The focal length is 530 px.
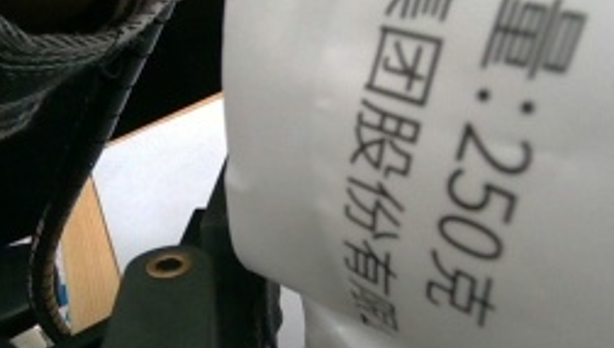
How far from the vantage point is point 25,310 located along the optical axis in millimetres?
370

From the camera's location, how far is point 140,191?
359 millimetres

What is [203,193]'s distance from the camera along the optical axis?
0.34 metres

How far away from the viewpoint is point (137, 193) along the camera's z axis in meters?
0.36

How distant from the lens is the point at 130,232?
0.33m

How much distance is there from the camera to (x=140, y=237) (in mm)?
322

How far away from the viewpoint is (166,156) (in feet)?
1.25

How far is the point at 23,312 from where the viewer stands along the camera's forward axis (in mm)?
370
